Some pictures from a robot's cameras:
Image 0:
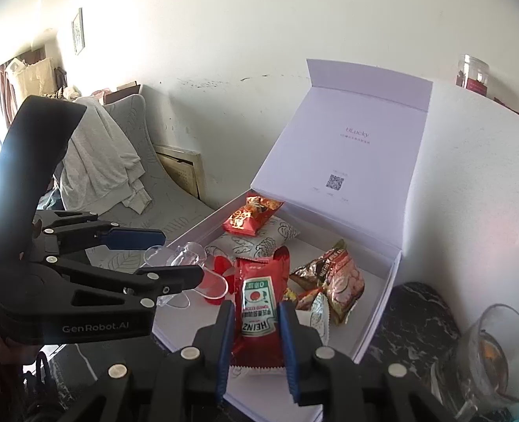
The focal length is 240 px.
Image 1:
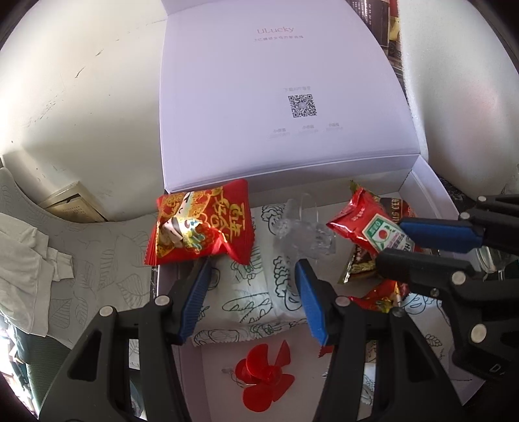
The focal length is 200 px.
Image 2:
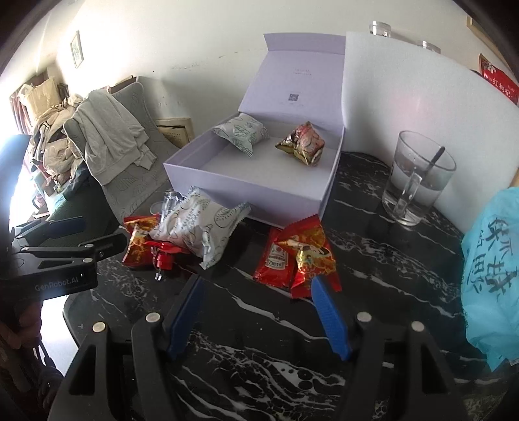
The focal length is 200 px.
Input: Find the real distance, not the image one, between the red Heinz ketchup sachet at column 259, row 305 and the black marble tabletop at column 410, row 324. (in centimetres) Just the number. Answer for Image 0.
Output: 22.1
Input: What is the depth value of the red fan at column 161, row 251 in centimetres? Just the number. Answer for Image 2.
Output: 20.2
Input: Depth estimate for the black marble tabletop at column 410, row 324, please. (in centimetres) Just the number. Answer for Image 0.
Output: 22.0
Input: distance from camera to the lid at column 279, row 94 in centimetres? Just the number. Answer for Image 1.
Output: 13.1
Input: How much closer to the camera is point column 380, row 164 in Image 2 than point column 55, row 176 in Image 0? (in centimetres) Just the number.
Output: 24.8
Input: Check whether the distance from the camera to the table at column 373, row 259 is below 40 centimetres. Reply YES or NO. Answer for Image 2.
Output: YES
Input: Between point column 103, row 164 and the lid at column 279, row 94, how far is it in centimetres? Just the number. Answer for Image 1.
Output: 52.7
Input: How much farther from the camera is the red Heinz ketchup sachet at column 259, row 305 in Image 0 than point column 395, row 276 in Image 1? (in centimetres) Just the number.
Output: 4.0
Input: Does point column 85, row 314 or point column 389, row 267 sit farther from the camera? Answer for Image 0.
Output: point column 389, row 267
